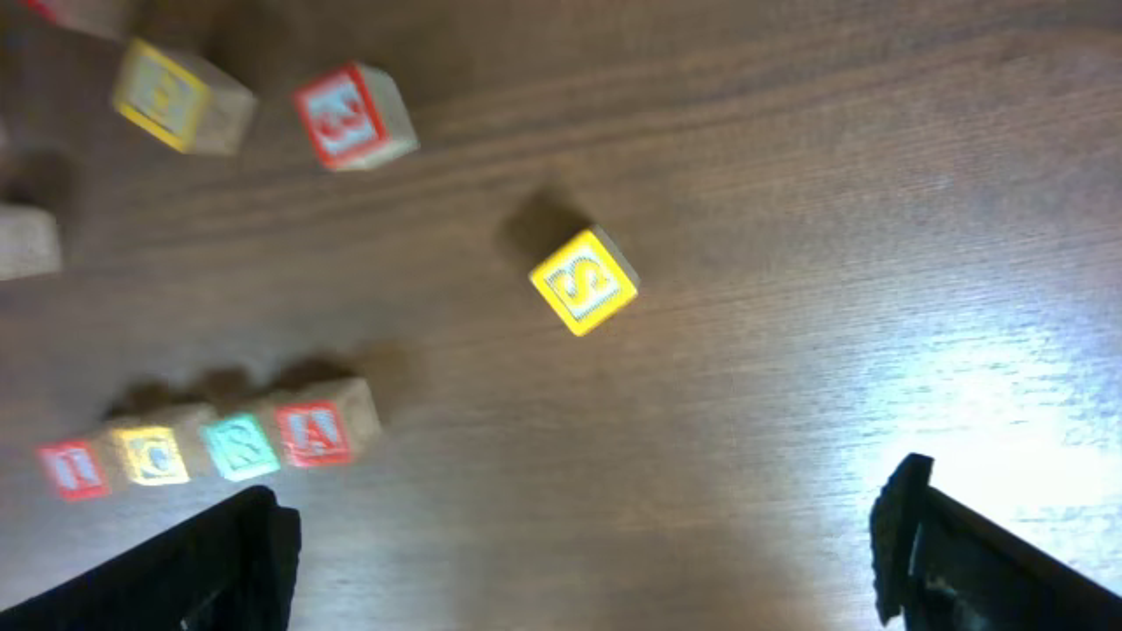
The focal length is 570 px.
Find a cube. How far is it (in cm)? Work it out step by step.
Pixel: (184, 102)
Edges: (163, 140), (203, 60)
Apparent size = sqrt((203 - 163)**2 + (140 - 60)**2) = 89 px
Real size ~ 3.8 cm
Distance from the camera = focal length * real size / apparent size = 570 * 3.8 / 89 = 24.3 cm
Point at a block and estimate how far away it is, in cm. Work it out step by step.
Pixel: (586, 281)
Edges: (553, 307), (621, 254)
Apparent size = sqrt((621 - 553)**2 + (307 - 254)**2) = 86 px
Real size ~ 3.3 cm
Distance from the camera = focal length * real size / apparent size = 570 * 3.3 / 86 = 21.9 cm
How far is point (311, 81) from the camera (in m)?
0.245
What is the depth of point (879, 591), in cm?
9.2
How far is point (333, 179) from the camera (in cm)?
25.5
